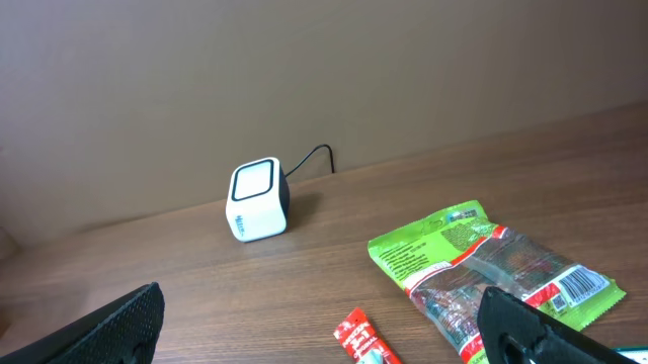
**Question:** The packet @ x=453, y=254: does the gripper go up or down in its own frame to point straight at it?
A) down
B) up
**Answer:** A)

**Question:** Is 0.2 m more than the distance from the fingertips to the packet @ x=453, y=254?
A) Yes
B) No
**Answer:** B)

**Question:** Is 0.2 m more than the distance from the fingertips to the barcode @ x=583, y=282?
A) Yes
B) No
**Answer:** B)

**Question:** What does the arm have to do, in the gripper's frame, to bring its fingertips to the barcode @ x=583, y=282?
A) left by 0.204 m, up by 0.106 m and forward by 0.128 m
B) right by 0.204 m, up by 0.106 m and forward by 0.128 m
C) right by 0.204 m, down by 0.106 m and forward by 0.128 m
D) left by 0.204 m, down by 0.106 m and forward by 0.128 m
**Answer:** C)

